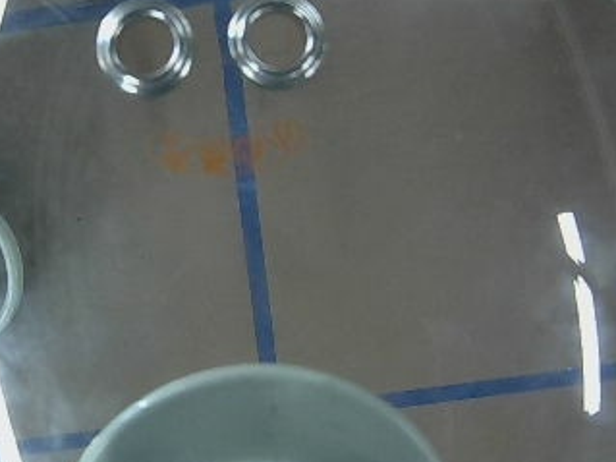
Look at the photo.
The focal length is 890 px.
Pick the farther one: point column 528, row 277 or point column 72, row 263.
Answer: point column 528, row 277
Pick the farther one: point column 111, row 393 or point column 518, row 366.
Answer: point column 518, row 366
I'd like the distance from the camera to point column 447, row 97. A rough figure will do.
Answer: 47 cm
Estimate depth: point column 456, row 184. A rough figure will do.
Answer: 47 cm
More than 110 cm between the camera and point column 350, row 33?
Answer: nope
